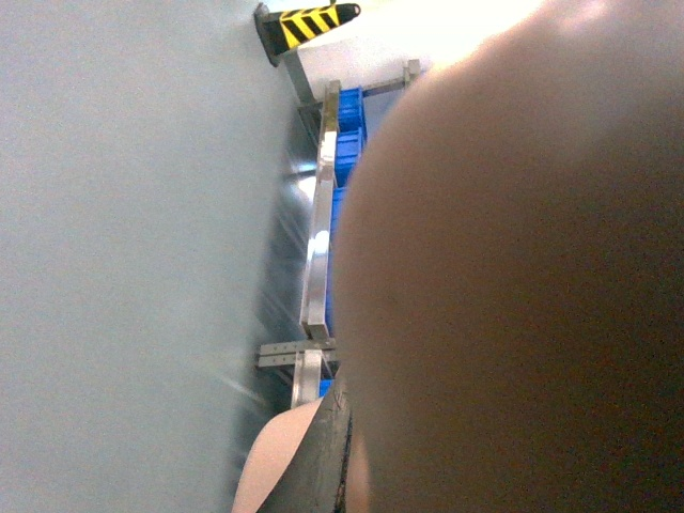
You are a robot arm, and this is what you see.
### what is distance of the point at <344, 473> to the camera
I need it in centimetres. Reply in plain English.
6.8 centimetres or so.

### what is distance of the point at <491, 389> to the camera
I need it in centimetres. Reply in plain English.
4.7 centimetres or so.

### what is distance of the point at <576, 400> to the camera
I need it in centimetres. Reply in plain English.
4.4 centimetres or so.

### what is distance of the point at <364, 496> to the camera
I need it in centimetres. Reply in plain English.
6.2 centimetres or so.

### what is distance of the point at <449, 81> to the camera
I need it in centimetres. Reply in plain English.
5.1 centimetres or so.

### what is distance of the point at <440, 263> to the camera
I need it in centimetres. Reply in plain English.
4.8 centimetres or so.

